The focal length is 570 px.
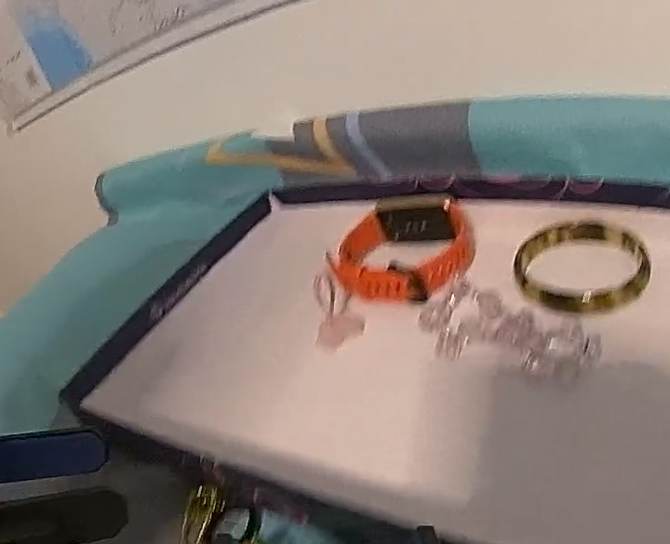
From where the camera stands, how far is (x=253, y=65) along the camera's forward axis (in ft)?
1.407

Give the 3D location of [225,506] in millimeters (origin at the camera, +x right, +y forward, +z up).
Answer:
(-41, 197, -87)

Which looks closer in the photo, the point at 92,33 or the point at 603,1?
the point at 603,1

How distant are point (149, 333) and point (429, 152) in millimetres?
207

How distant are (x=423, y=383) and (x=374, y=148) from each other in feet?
0.713

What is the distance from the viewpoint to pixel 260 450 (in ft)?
0.705

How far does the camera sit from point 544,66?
309 millimetres

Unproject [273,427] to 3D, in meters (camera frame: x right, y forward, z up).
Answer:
(-0.025, 0.223, -0.062)

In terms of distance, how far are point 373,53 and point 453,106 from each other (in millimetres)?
67

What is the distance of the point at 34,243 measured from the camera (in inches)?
34.68

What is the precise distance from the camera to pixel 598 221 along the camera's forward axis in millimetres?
248

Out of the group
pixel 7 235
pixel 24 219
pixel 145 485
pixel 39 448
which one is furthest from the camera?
pixel 7 235

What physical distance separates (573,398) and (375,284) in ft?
0.353

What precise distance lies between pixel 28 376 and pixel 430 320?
0.922 feet

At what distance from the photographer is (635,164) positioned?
28.6 centimetres

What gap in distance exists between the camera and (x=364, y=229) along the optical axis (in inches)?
11.86

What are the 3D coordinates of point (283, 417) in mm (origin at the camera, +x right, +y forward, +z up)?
(-21, 226, -59)

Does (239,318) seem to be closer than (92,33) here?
Yes

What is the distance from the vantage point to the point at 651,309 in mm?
204

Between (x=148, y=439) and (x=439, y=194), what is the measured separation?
186 millimetres

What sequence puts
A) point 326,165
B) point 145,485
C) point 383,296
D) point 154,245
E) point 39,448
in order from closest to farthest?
point 39,448 < point 145,485 < point 383,296 < point 326,165 < point 154,245

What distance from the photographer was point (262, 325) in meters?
0.286

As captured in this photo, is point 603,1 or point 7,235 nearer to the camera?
point 603,1
